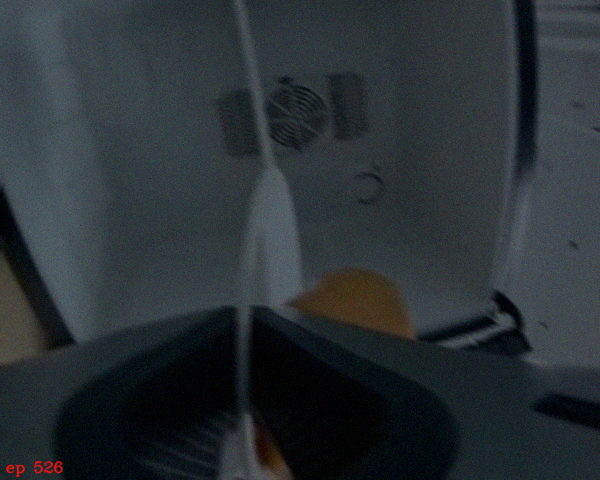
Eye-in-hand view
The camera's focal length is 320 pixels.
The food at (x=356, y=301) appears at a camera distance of 0.13 metres.
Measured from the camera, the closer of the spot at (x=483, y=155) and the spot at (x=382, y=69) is the spot at (x=483, y=155).
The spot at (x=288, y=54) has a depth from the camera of 0.34 metres.
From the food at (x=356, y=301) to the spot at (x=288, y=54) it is 0.32 metres.
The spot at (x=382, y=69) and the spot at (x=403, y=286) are 0.26 metres apart.
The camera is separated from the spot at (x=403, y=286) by 0.36 metres.
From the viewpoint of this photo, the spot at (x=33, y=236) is 0.22 metres away.
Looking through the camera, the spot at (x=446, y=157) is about 0.33 metres away.
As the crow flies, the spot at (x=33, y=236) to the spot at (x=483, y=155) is 0.39 metres.
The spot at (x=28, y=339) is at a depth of 0.26 metres.
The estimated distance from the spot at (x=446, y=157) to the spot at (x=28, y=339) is 0.46 metres.
